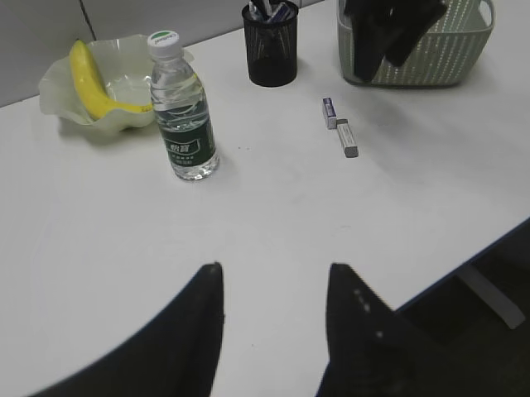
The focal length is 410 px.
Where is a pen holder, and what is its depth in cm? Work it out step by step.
Location: (271, 41)
Edge pixels: (246, 47), (295, 42)
Size in pixels = sqrt((295 - 246)**2 + (47 - 42)**2) = 49 px
Real size ~ 7.3 cm
Depth = focal length * real size / size in pixels = 410 * 7.3 / 49 = 61.1 cm
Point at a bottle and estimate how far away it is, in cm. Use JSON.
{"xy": [177, 91], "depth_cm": 40.7}
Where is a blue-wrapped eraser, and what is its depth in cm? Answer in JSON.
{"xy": [330, 116], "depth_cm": 54.1}
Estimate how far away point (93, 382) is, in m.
0.063
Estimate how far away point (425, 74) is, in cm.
57.1
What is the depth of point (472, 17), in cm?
60.4
